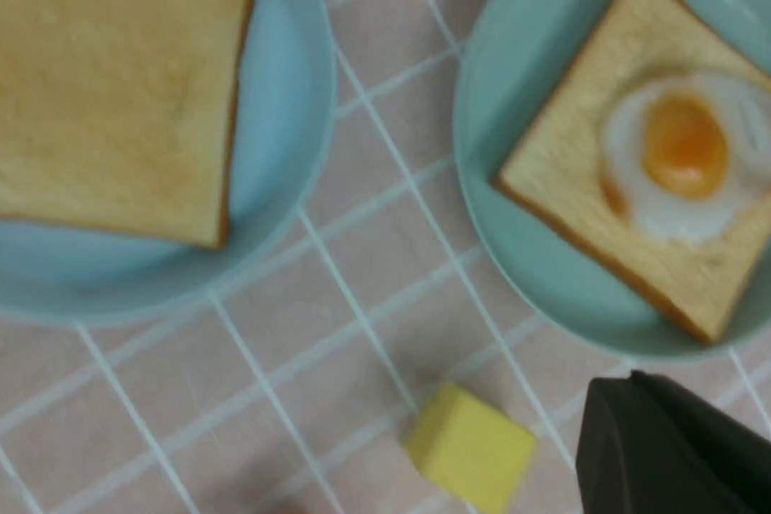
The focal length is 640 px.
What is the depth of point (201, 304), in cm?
27.2
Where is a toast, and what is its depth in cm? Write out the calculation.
Pixel: (651, 38)
Opposite edges: (601, 264), (744, 57)
Size in pixels = sqrt((744 - 601)**2 + (264 - 57)**2) = 252 px
Actual size ~ 11.1 cm
Distance = focal length * actual size / size in pixels = 640 * 11.1 / 252 = 28.2 cm
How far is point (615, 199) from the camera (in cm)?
27.6
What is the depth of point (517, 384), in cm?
29.8
